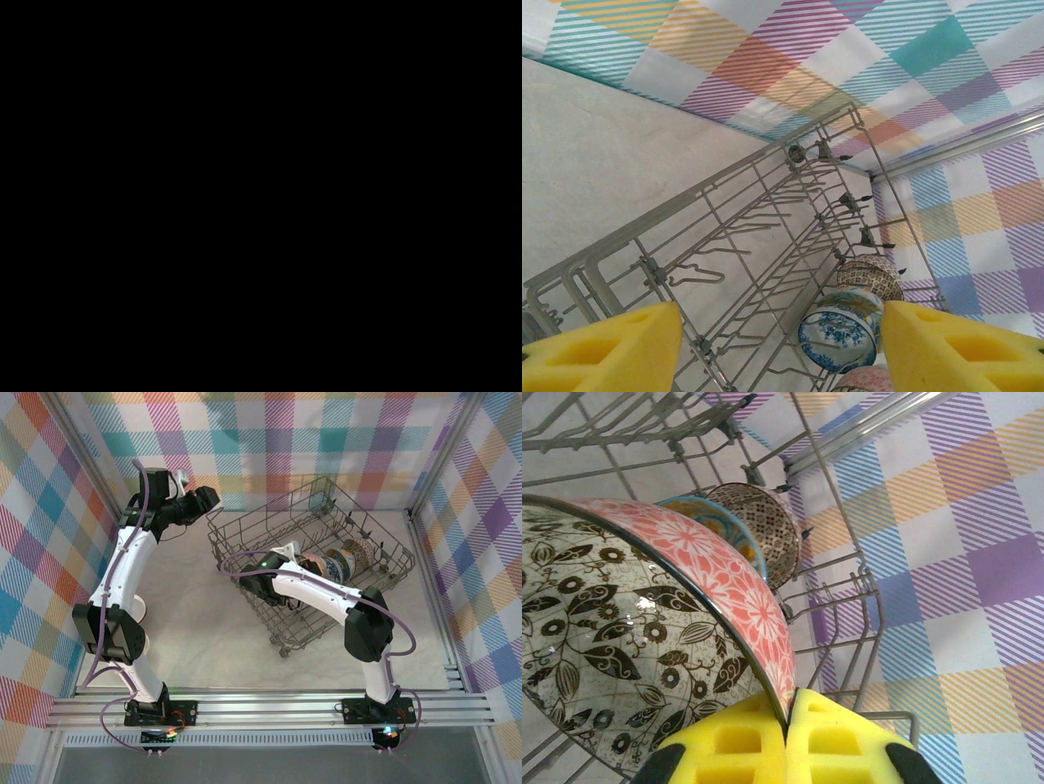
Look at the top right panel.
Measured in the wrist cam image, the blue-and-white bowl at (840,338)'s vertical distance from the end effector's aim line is 29.8 centimeters down.
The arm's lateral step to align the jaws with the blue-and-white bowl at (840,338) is 8.6 centimeters right.
